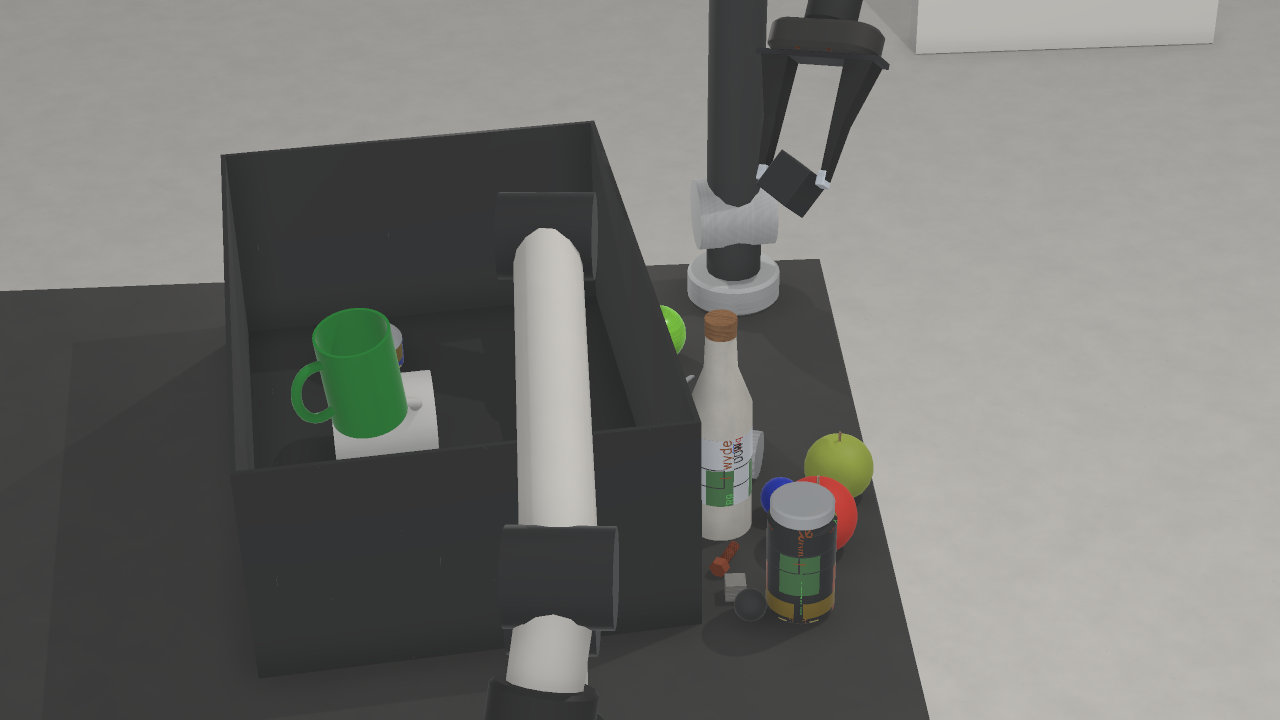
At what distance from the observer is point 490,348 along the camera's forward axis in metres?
2.42

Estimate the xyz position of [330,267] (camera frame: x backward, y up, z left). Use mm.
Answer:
(-2439, 102, 340)

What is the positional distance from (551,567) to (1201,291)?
8.619 feet

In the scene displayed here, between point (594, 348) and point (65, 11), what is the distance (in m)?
2.90

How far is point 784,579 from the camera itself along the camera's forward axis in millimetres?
1989

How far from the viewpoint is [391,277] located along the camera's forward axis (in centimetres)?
245.8

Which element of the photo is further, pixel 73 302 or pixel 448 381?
pixel 73 302

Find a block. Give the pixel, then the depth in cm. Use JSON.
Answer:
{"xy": [733, 585], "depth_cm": 203.7}

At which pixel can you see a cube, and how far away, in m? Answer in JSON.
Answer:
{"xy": [790, 183], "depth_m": 2.075}

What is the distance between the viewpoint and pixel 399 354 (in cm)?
237.8

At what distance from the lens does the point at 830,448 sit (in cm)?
214.8

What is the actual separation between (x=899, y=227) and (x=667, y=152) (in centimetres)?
52.2

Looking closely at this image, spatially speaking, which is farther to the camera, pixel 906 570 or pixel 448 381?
pixel 906 570

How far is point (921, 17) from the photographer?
4609 millimetres

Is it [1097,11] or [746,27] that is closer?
[746,27]

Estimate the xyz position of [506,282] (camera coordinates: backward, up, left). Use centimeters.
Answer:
(-248.7, 8.7, 14.9)

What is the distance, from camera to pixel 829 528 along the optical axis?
6.456ft

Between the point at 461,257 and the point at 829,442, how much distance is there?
52.5cm

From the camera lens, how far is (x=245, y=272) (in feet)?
7.95
